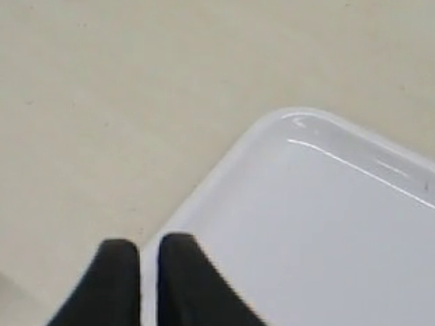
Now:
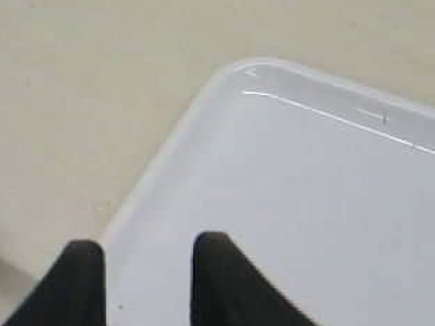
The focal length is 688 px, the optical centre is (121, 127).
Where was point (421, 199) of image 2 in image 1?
out of view
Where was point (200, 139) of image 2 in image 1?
[239, 181]
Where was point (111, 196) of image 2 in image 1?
[144, 226]
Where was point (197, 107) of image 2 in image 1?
[240, 149]
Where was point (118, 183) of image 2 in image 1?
[152, 214]
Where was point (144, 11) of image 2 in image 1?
[195, 46]
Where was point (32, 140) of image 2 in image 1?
[72, 159]
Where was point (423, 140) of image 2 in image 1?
out of view
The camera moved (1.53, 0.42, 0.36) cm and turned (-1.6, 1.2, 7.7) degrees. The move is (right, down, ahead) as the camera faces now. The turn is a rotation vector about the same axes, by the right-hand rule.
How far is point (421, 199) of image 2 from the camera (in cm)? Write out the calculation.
Match in image 1: out of view, so can't triangulate
Estimated depth ≈ 32.5 cm
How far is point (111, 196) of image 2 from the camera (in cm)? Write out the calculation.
Match in image 1: (144, 226)
Lens distortion: small
With the camera's turn undone = (144, 226) rotated by (1.6, -1.2, -7.7) degrees = (141, 203)
Parallax in x = 141 - 111 = 30 px
Pixels from centre = 141 - 121 = 20 px
Depth = (focal length × move right - pixels from centre × move ahead) / parallax = (688 × 1.53 - 20 × 0.36) / 30 = (1052.64 - 7.2) / 30 = 1045.44 / 30 = 34.8 cm
